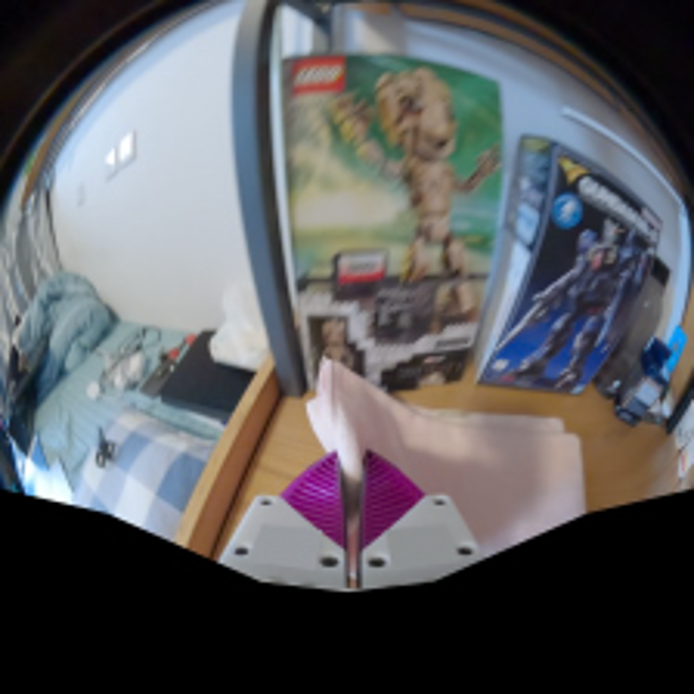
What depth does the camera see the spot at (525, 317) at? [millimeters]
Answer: It's roughly 241 millimeters from the lens.
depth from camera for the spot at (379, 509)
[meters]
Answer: Estimated at 0.092 meters.
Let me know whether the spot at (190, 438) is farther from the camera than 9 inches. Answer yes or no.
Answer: yes
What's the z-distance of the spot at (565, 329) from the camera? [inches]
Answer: About 9.1 inches from the camera.
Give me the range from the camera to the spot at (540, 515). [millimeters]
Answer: I'd estimate 174 millimeters.
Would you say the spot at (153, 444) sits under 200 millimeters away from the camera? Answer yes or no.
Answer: no
